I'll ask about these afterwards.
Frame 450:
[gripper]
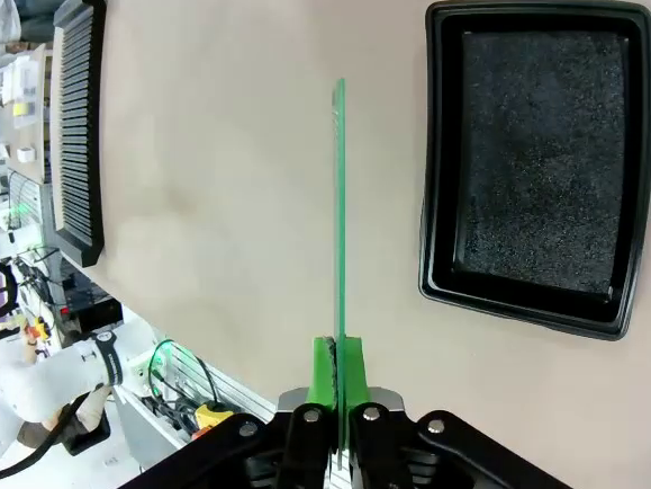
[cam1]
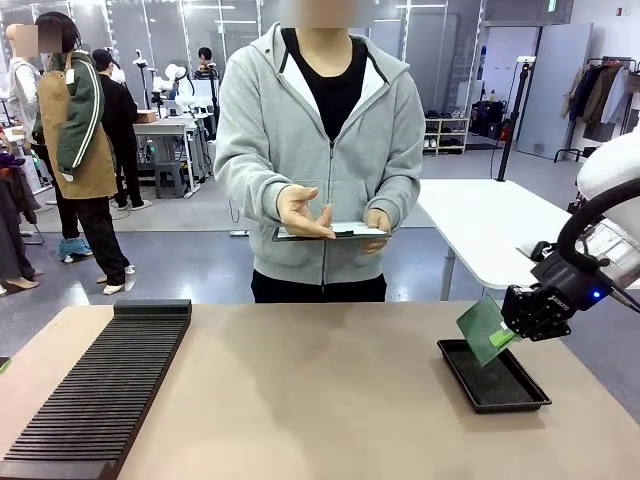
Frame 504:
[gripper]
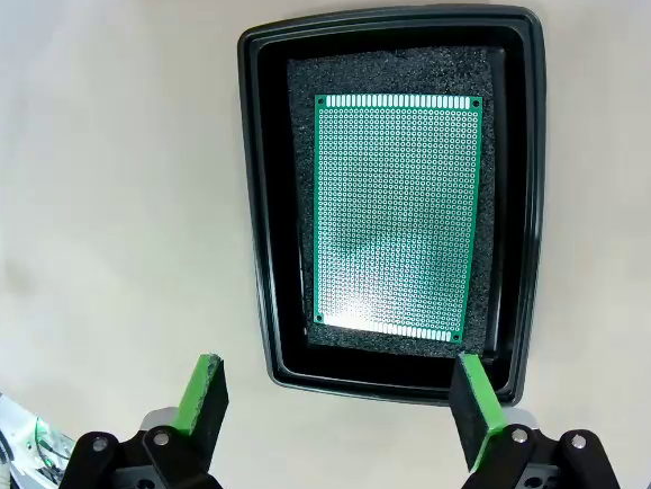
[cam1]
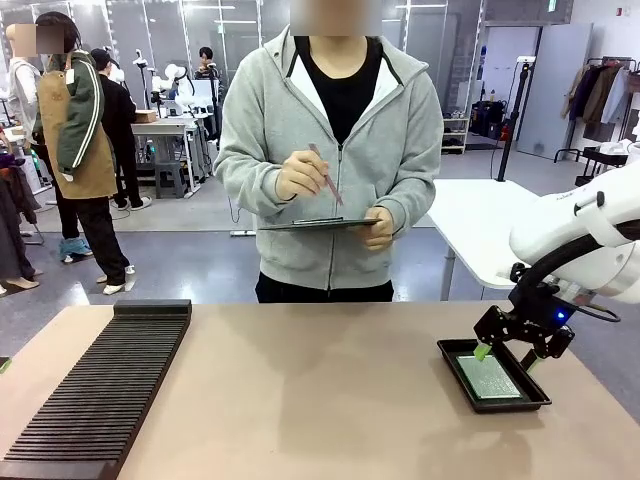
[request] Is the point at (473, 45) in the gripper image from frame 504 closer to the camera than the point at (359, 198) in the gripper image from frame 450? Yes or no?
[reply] yes
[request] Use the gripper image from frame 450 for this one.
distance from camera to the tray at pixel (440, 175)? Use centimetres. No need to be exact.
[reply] 24
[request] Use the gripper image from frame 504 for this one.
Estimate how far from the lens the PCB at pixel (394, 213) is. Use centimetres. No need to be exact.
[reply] 19
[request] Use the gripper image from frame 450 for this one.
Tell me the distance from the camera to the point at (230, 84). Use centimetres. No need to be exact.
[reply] 37
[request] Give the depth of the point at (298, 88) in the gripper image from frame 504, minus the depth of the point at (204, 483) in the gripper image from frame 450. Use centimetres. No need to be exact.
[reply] 12
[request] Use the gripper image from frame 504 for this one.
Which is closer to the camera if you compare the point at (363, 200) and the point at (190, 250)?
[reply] point at (363, 200)
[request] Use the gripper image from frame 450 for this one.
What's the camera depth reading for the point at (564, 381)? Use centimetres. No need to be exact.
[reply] 23
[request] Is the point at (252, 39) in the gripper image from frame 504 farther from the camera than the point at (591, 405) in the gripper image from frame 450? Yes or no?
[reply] no
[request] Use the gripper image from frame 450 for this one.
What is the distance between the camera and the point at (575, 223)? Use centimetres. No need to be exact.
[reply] 21
